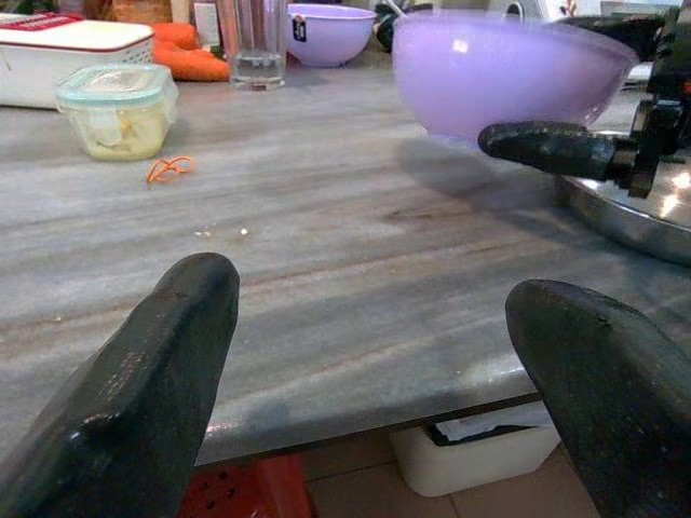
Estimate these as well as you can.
Prompt: What's the camera's distance to the small lidded tub seen at (x=118, y=109)? In cm, please. Answer in JSON.
Response: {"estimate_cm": 29.0}

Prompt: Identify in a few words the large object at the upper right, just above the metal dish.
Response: A purple bowl

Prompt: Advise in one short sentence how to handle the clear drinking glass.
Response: Grip it gently around the sides and keep it upright, as it could break.

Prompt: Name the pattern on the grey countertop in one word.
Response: Streaked

